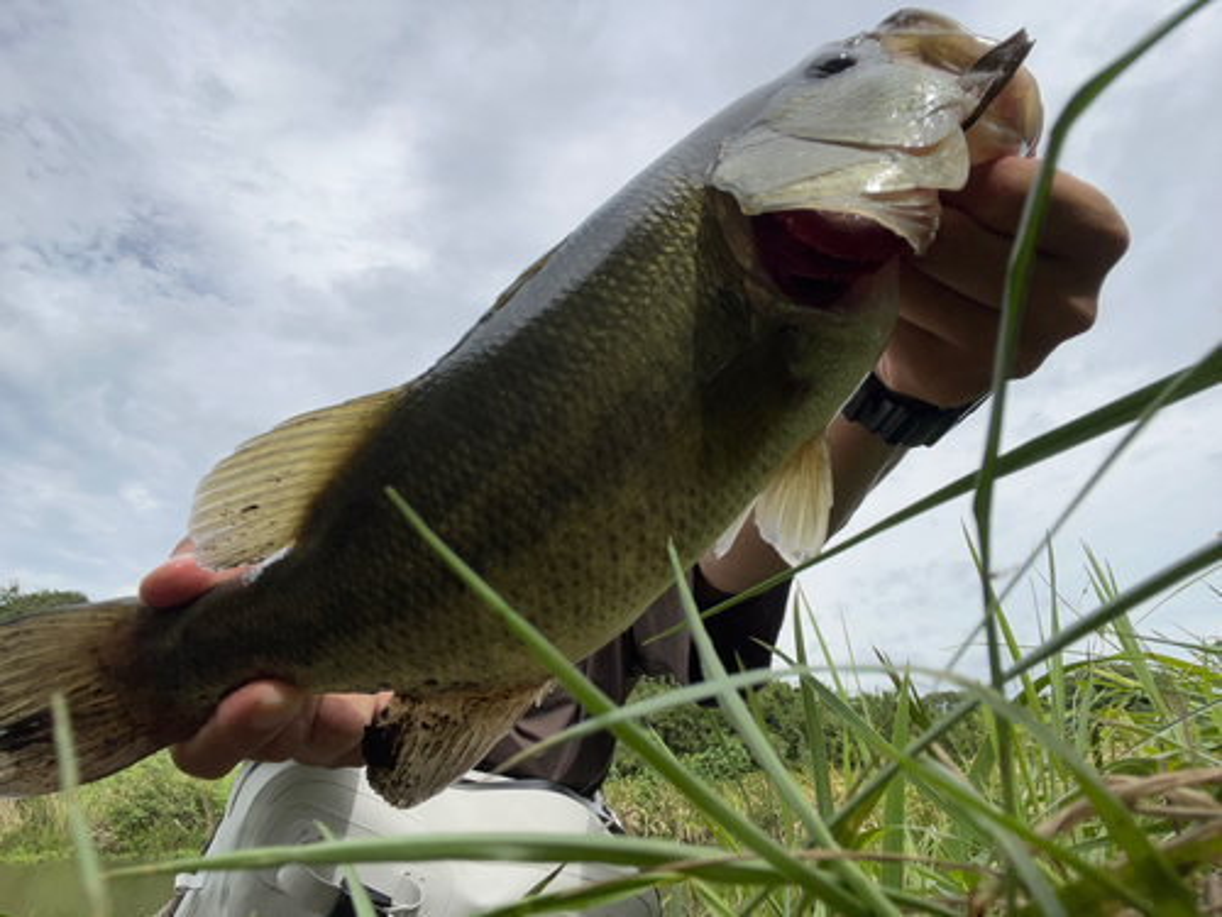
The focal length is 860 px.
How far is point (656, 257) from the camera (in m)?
0.261
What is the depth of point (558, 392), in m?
0.259
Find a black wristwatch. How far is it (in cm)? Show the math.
Position in the image: (903, 414)
Edges: (844, 407), (978, 407)
Apparent span = 978 - 844 = 134 px
Physical span ≈ 6.0 cm
Depth = focal length * physical span / apparent span = 860 * 6.0 / 134 = 38.5 cm
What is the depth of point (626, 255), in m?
0.264
